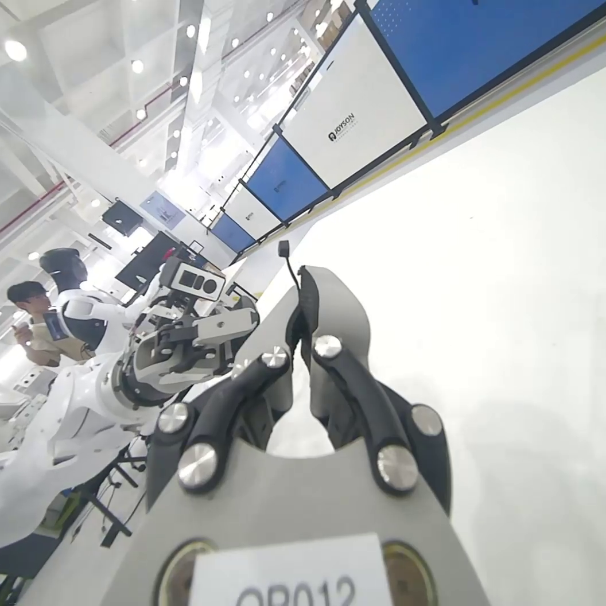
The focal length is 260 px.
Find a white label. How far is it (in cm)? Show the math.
Location: (342, 571)
Edge pixels: (194, 569), (385, 569)
Span in pixels = 385 − 194 = 191 px
True span ≈ 3.3 cm
Depth = focal length × true span / span in pixels = 260 × 3.3 / 191 = 4.5 cm
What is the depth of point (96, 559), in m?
1.74
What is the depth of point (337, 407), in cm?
8.2
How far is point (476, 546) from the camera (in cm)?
13.9
